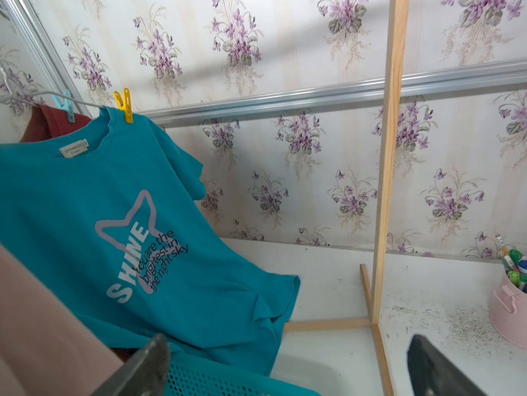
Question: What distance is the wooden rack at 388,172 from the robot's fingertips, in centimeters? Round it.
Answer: 29 cm

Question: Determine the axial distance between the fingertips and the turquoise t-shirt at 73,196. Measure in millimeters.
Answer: 259 mm

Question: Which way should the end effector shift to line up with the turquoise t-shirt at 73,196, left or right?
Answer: Left

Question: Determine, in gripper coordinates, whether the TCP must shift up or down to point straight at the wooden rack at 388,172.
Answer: Down

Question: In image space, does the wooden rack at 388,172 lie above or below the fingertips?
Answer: Above

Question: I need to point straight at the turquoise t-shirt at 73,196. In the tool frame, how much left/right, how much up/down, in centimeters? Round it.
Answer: 30 cm left and 7 cm down

